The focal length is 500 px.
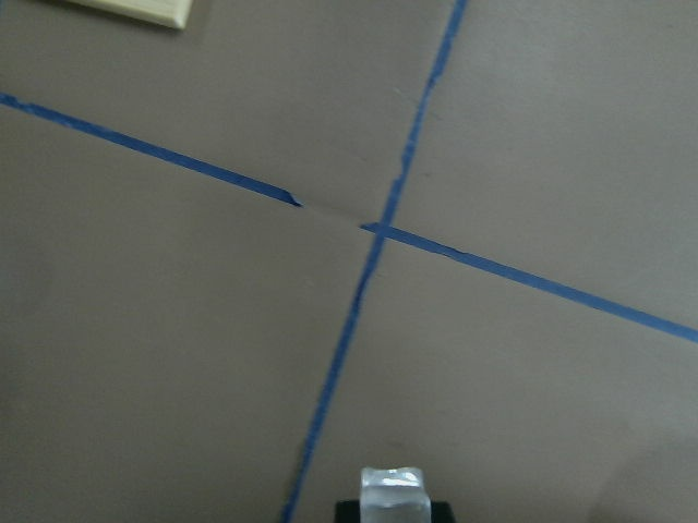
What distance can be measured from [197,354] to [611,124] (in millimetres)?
406

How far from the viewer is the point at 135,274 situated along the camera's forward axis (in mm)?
446

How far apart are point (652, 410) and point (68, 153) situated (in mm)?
554

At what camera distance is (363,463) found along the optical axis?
0.434m

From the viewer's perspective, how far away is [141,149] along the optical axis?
447mm

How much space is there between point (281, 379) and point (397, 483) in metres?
0.278

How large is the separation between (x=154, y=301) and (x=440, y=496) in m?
0.300

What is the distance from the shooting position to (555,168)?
1.403 feet

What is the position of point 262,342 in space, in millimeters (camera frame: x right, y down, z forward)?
(-77, 72, 439)

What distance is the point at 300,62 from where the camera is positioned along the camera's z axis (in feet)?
1.444

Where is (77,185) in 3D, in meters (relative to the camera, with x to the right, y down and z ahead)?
(-0.243, -0.066, 0.450)

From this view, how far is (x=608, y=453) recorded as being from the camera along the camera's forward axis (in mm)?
423

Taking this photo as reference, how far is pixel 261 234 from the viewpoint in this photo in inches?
17.34

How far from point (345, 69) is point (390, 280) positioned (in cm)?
18.8

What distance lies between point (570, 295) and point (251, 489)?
321mm

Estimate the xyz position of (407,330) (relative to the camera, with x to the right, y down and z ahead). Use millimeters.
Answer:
(49, 61, 433)

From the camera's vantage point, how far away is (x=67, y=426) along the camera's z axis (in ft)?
1.469

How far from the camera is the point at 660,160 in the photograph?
1.389 feet
